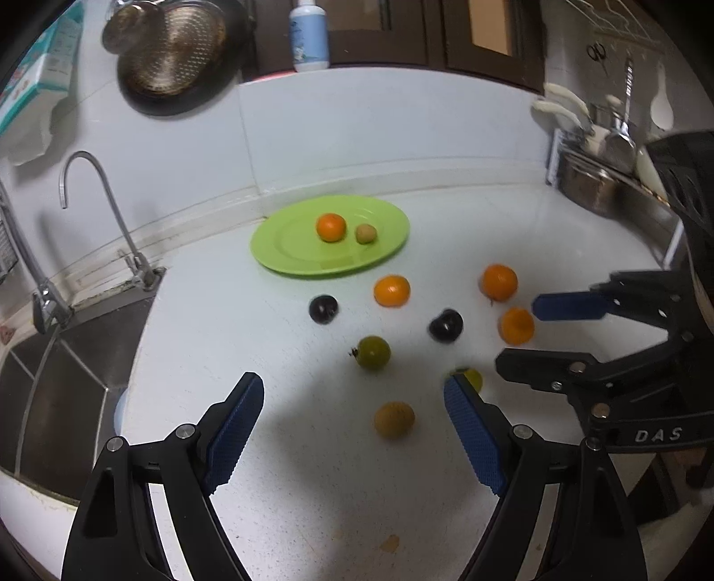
Input: What's the grasp width for the green fruit located at [373, 352]?
Output: 28 mm
Input: how far away is the small tan fruit located at [366, 233] from the green plate located at [285, 250]
Output: 111 mm
Input: distance camera the small tan fruit located at [366, 233]
Output: 342 mm
